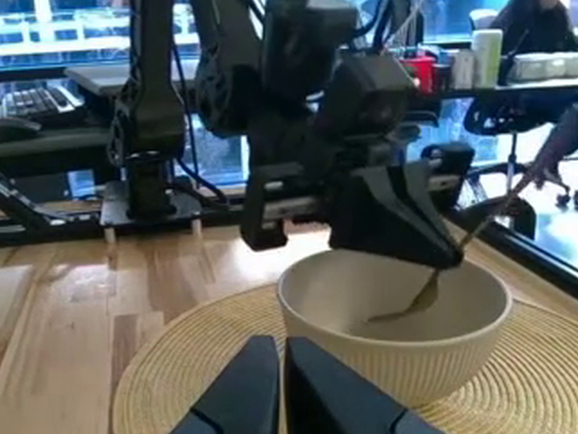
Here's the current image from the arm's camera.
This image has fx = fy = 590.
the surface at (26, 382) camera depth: 40.7 centimeters
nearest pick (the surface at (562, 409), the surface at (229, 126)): The surface at (562, 409)
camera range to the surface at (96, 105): 112.1 centimeters
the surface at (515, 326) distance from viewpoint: 48.8 centimeters
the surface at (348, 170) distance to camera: 38.5 centimeters
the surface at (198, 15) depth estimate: 50.2 centimeters
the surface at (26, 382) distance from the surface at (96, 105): 81.1 centimeters
